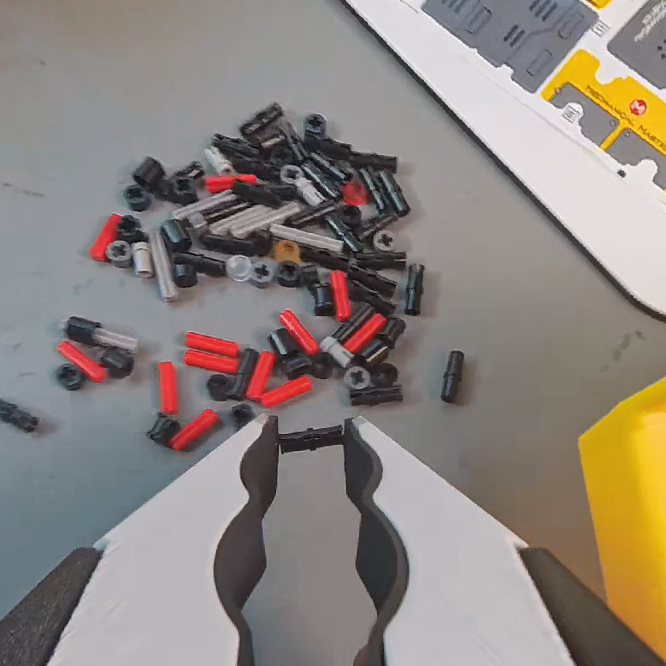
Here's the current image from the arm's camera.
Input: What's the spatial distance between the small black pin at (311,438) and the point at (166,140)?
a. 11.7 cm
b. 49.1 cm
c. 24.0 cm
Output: a. 11.7 cm
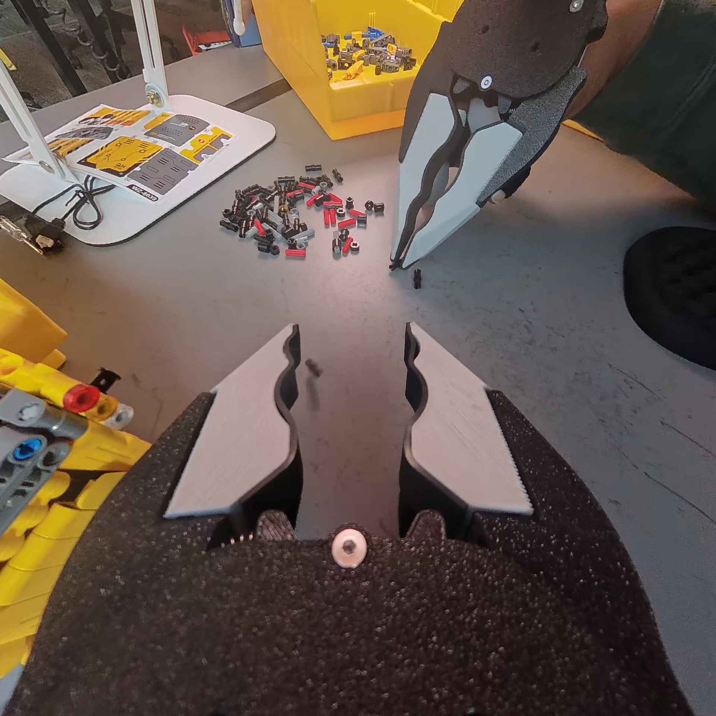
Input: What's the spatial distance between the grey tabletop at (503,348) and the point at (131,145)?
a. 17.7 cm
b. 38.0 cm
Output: b. 38.0 cm
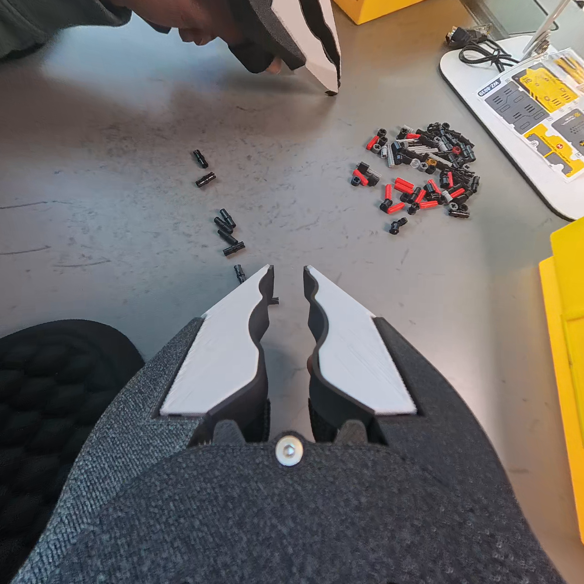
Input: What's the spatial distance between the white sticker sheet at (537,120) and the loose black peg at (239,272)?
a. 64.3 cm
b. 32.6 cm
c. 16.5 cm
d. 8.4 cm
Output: b. 32.6 cm
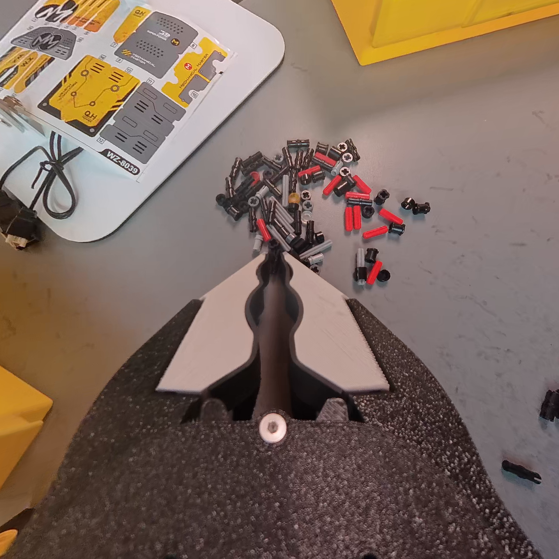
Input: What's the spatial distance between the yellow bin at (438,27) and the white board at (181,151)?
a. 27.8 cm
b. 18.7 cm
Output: b. 18.7 cm
